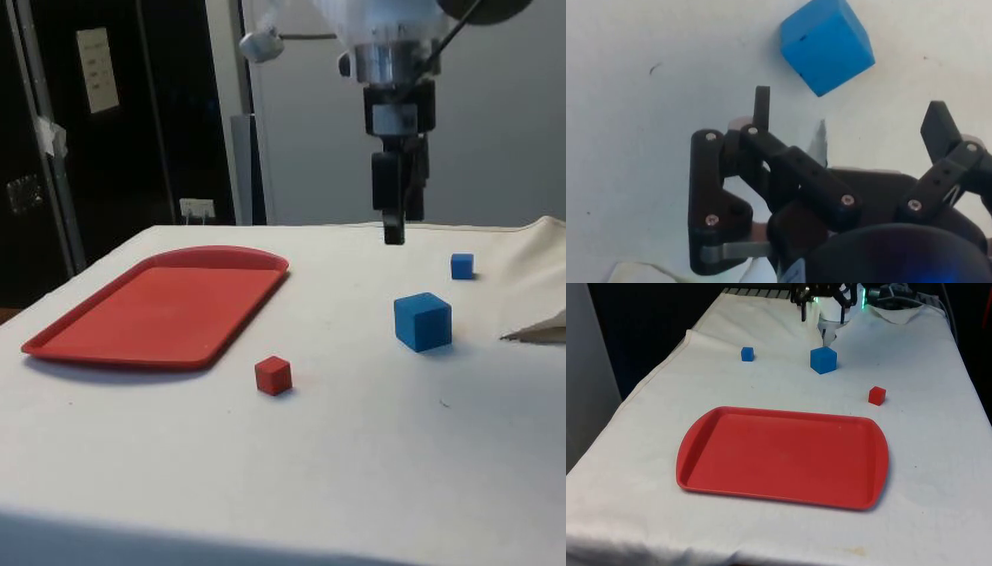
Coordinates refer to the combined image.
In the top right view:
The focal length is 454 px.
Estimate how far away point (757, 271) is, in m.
0.534
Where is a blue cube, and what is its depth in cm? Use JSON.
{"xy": [827, 39], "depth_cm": 31.2}
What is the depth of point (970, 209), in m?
0.492
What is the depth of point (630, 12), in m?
0.355
